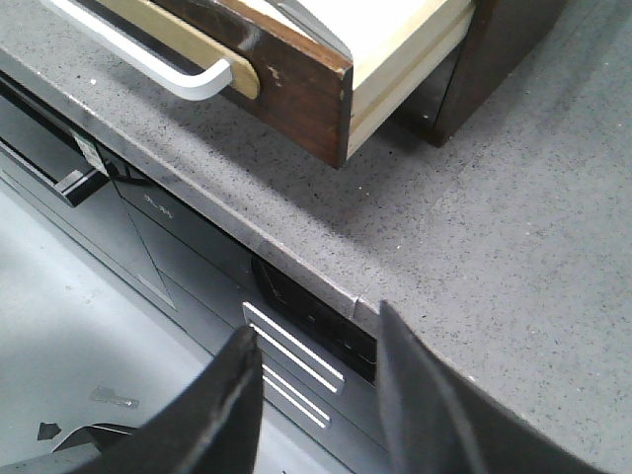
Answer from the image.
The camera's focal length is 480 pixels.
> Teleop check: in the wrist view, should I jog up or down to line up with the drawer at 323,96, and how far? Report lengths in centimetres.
up: 4.5
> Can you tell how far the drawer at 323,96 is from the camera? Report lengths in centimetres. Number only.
25.0
